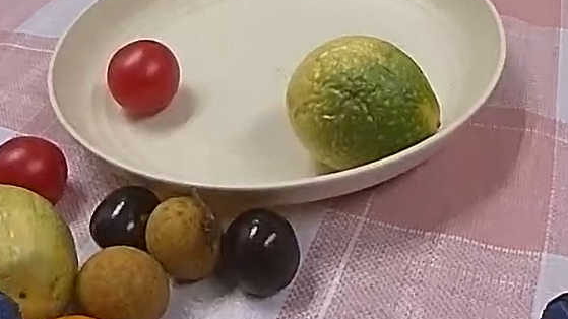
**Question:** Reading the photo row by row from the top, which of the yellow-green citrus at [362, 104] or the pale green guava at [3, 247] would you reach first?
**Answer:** the yellow-green citrus

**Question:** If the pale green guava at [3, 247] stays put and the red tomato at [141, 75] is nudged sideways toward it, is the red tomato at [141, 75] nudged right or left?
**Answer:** left

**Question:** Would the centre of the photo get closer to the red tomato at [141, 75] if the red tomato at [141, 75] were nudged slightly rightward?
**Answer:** yes

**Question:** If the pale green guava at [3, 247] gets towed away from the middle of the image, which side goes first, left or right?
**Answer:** left

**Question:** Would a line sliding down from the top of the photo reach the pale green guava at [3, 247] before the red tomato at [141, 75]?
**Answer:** no

